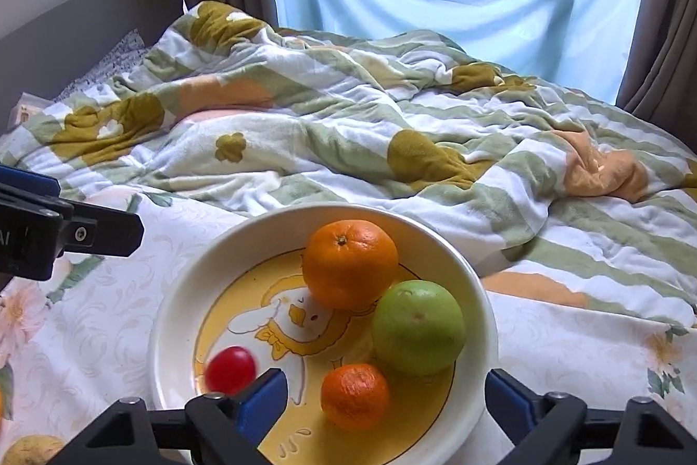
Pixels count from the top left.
To list the green fruit near <417, 321> after the small red fruit near <231, 368> when naming things across the image from one edge to the other, which edge, left or right, do you begin at?
Options: left | right
left
With the photo rotated by one half turn, is the small red fruit near <231, 368> to the right or left of the green fruit near <417, 321>?
Options: right | left
right
